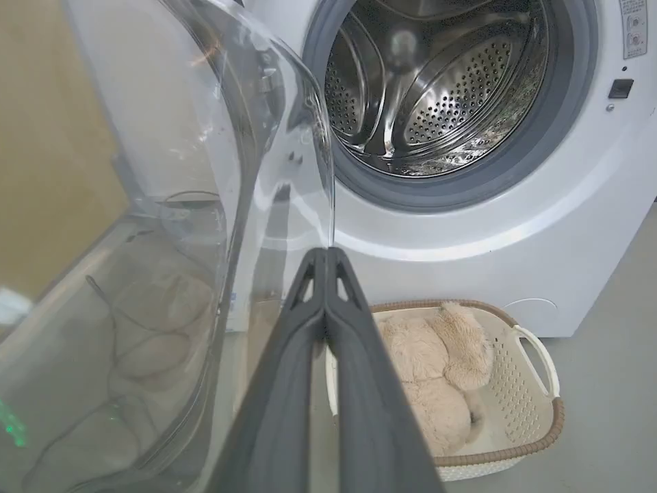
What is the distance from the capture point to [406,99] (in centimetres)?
74.2

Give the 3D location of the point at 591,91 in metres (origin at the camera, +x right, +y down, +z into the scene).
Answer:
(0.307, -0.181, 0.371)

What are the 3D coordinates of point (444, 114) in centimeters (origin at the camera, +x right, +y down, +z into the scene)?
(25.6, -29.2, 72.9)

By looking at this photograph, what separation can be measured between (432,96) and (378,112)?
0.399 ft

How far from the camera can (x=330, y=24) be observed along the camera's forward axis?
34.7 centimetres

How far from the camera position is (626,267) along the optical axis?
2.586 ft

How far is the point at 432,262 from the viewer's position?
20.64 inches

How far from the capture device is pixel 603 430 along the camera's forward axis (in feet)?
1.730

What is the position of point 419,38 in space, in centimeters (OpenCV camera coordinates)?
(18.7, -43.0, 67.0)

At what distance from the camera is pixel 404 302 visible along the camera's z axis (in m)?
0.576

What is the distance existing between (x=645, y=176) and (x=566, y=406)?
0.396 m

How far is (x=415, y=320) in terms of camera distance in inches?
20.88

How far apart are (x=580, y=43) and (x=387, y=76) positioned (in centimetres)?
43.0

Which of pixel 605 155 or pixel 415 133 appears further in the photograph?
pixel 415 133

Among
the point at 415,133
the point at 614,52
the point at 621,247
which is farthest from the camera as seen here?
the point at 415,133

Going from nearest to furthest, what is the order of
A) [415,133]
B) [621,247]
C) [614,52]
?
[614,52], [621,247], [415,133]

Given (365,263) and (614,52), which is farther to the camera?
(365,263)

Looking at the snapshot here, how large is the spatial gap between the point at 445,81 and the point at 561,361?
23.92 inches

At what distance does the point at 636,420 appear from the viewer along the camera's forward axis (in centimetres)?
53.2

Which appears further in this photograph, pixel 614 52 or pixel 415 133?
pixel 415 133

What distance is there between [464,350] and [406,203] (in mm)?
227

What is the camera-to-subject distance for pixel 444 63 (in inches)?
26.71

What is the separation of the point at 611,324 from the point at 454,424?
0.473 m
